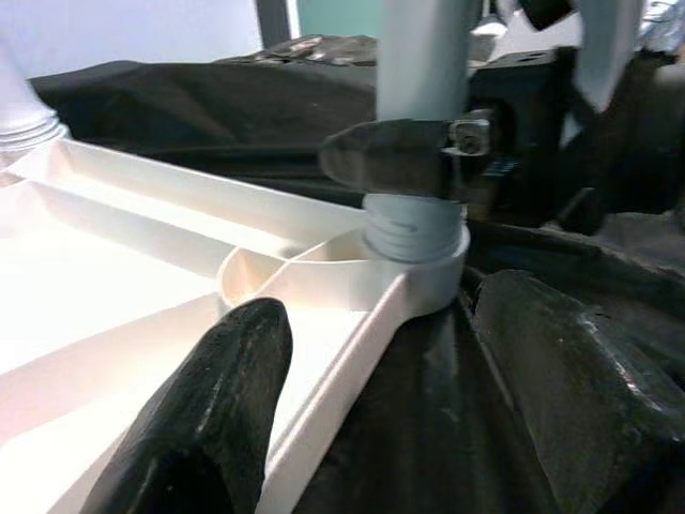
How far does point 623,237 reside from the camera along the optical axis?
269 millimetres

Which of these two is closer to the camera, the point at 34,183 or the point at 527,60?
the point at 527,60

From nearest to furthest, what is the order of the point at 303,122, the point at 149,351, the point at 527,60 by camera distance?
the point at 527,60 → the point at 149,351 → the point at 303,122

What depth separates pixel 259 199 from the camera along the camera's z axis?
0.238m

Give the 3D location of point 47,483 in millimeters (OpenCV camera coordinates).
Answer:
(-102, 78, 148)

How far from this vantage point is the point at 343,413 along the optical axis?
169mm

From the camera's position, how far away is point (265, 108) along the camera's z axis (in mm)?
407

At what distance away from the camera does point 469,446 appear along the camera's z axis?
0.169m

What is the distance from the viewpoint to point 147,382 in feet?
0.572

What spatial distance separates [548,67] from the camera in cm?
13.6

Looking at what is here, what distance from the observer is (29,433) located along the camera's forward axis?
0.167 m

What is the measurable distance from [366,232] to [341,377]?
7.0cm

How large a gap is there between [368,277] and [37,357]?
0.138 metres

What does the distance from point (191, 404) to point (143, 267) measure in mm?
196

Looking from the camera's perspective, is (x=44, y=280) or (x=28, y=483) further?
(x=44, y=280)

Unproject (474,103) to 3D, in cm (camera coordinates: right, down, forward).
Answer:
(4.4, -5.2, 14.8)

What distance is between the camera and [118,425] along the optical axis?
163 mm

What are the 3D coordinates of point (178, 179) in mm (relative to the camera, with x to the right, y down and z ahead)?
(-102, -46, 262)

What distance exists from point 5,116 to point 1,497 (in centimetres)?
26.8

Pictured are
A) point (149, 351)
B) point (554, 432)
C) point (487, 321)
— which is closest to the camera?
point (554, 432)

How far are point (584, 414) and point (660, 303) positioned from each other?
0.200 m
